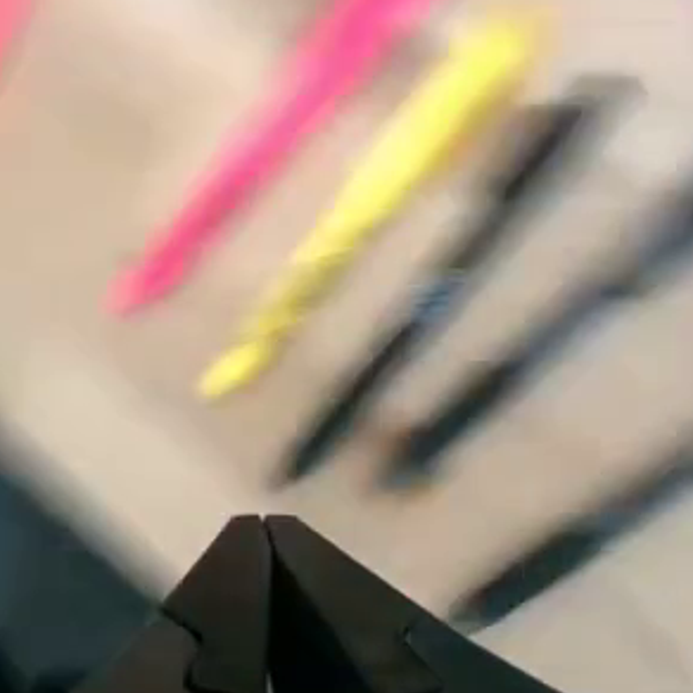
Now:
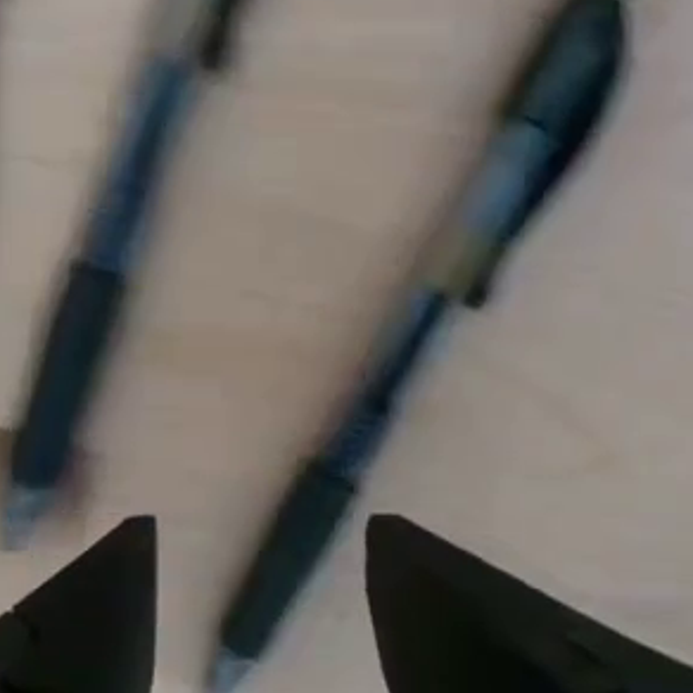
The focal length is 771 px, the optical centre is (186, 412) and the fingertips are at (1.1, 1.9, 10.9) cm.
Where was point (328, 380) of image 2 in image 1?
[607, 485]
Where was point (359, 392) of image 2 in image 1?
[626, 497]
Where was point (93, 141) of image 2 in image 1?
[541, 304]
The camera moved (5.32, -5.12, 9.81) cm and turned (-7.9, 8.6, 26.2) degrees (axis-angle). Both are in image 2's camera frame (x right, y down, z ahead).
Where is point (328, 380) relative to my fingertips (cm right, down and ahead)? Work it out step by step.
Same point in image 1: (607, 485)
Lens distortion: small
Corrected for the turn = (607, 485) rotated by (7.9, -8.6, -26.2) degrees = (441, 223)
Shift in y = 223 - 380 = -157 px
Pixels from centre = 223 - 412 = -189 px
Depth = (focal length · move down - pixels from centre · move ahead) / shift = (771 · (-5.12) - (-189) · 9.81) / (-157) = (-3947.52 - (-1854.09)) / (-157) = -2093.43 / (-157) = 13.3 cm
Right of the camera = (x - centre x) · depth / focal length = (328 - 186) · 13.3 / 771 = 2.4 cm
Down from the camera = (y - centre y) · depth / focal length = (380 - 412) · 13.3 / 771 = -0.6 cm
Offset = (right, down, depth) - fingertips = (2.4, -0.6, 13.3) - (1.1, 1.9, 10.9) = (1.3, -2.5, 2.4) cm
Is that point where the fingertips would close? no
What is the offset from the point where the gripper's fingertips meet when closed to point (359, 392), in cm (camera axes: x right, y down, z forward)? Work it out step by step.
Same point in image 1: (626, 497)
Lens distortion: small
Corrected for the turn = (626, 497) rotated by (7.9, -8.6, -26.2) degrees = (461, 226)
Shift in y = 226 - 392 = -166 px
Pixels from centre = 226 - 412 = -186 px
Depth = (focal length · move down - pixels from centre · move ahead) / shift = (771 · (-5.12) - (-186) · 9.81) / (-166) = (-3947.52 - (-1824.66)) / (-166) = -2122.86 / (-166) = 12.8 cm
Right of the camera = (x - centre x) · depth / focal length = (359 - 186) · 12.8 / 771 = 2.9 cm
Down from the camera = (y - centre y) · depth / focal length = (392 - 412) · 12.8 / 771 = -0.3 cm
Offset = (right, down, depth) - fingertips = (2.9, -0.3, 12.8) - (1.1, 1.9, 10.9) = (1.8, -2.2, 1.9) cm
Is that point where the fingertips would close? no
